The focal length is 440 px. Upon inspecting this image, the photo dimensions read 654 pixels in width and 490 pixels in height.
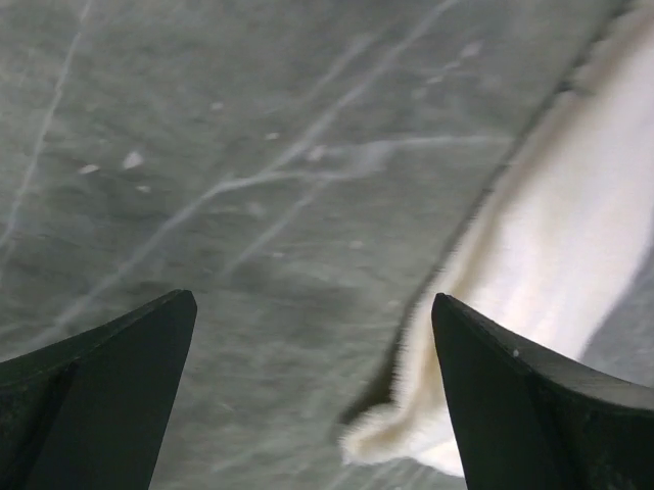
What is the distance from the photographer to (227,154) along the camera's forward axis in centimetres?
15.9

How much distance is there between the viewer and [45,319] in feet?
0.50

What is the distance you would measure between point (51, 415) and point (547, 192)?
220mm

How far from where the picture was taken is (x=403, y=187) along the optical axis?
202mm

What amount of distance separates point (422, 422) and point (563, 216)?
13.5cm

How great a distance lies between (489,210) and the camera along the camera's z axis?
0.23 metres

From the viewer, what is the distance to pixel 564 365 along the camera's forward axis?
0.09 meters

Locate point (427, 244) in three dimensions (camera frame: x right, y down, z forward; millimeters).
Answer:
(51, 0, 225)

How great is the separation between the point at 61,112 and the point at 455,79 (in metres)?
0.15

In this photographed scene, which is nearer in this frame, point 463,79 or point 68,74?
point 68,74

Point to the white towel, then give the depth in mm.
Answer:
[592,226], 254 mm

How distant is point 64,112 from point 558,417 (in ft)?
0.48

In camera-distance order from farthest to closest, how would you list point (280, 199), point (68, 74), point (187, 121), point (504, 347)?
point (280, 199), point (187, 121), point (68, 74), point (504, 347)

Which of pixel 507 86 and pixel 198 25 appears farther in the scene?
pixel 507 86

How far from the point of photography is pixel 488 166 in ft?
0.73

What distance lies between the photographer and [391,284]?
0.23 m

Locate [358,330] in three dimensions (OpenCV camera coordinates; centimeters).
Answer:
(1.6, 4.4, 22.7)

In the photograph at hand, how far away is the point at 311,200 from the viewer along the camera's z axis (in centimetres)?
18.3
